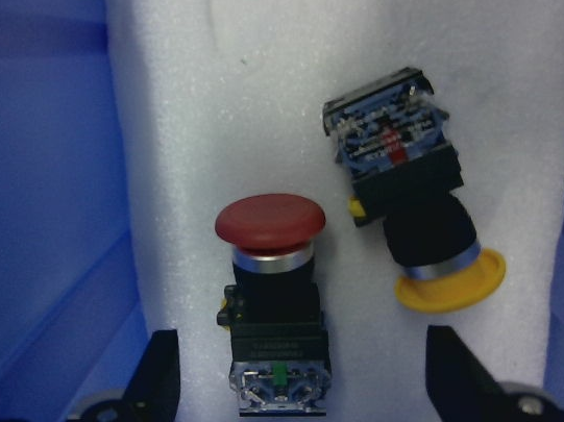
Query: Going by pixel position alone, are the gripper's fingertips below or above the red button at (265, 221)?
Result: Below.
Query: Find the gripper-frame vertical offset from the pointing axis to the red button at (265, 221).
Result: 1.4 inches up.
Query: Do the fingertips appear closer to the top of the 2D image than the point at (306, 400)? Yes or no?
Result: Yes.
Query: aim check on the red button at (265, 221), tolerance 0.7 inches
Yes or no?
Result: No.
